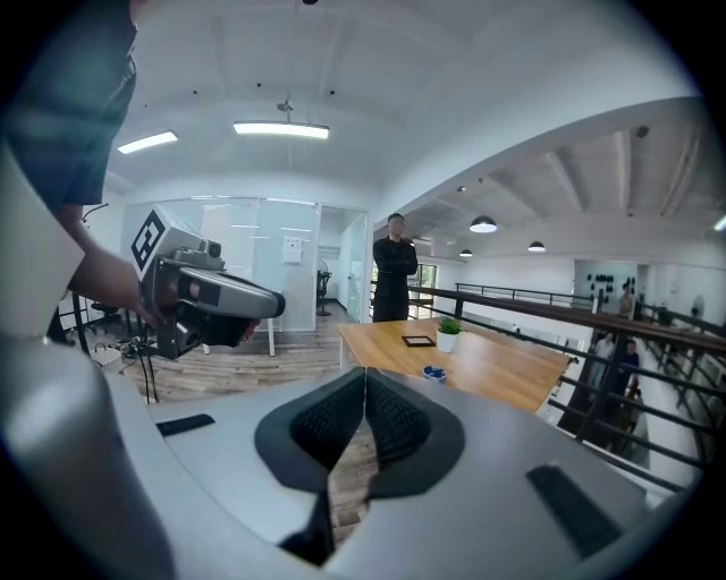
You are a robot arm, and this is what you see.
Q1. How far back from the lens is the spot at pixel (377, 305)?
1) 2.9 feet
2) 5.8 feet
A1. 2

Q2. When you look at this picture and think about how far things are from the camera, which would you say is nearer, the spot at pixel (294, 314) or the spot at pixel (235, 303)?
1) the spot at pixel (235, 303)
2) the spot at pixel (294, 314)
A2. 1

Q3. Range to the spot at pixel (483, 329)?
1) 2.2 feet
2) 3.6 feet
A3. 2

